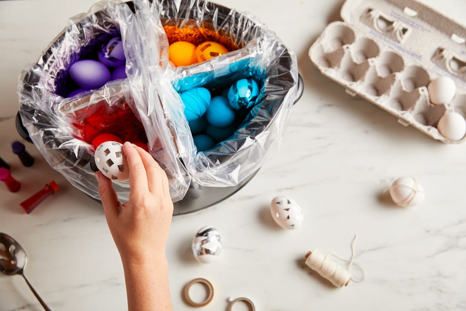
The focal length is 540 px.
Prompt: Estimate the distance that separates the orange dyed egg at [209, 50] and the foil-wrapped egg at [206, 245].
Response: roughly 11.3 inches

Prompt: what is distance of the purple dyed egg at [89, 73] to the camera
Response: roughly 31.2 inches

Prompt: How far off is the foil-wrapped egg at [206, 245] from whoever took this picture?
Response: roughly 30.8 inches

Prompt: How far does the purple dyed egg at [89, 73] sit from the decorated white egg at [111, 161]?
Response: roughly 7.7 inches

Prompt: Does the decorated white egg at [111, 161] lie farther from the camera than the egg with cutout pattern at [243, 93]? (yes/no)
Response: no

Prompt: How far is the spot at pixel [362, 240] from where the picture was taken?
Response: roughly 33.0 inches

Prompt: Roughly how far is the egg with cutout pattern at [243, 93] from the spot at pixel [362, 240] in the actual scene?
Response: roughly 11.7 inches

